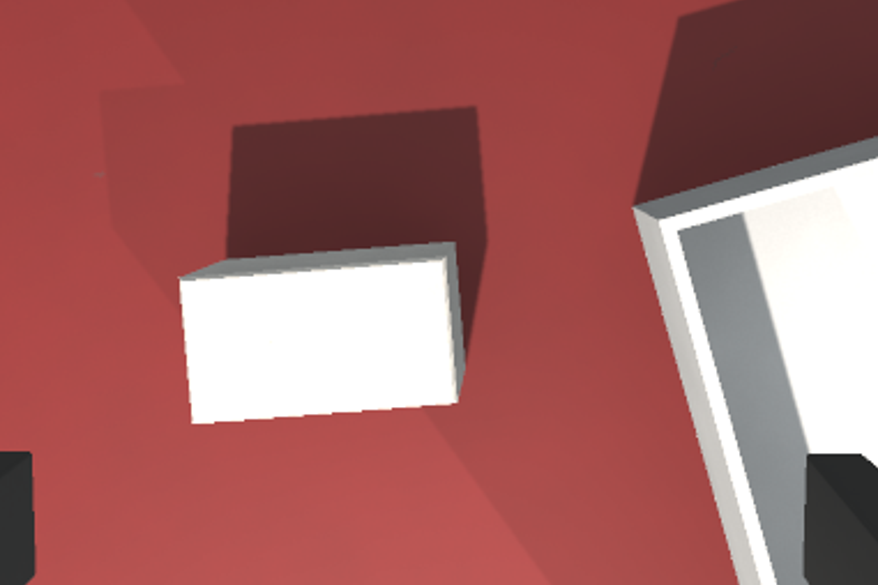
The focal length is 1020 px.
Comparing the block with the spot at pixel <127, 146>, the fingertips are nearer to the block.
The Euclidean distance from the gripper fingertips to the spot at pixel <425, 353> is 97 millimetres.
